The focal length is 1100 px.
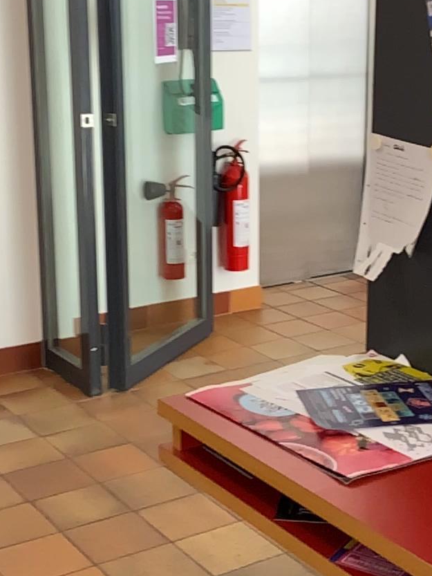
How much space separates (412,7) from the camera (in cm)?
204

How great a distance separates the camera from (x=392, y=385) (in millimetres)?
2063

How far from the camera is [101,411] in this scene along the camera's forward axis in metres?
4.51

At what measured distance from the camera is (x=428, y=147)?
6.83 feet

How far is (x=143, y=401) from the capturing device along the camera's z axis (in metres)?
4.60

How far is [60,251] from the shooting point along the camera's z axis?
4967mm

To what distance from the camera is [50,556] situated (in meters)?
3.32

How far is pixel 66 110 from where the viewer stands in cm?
473
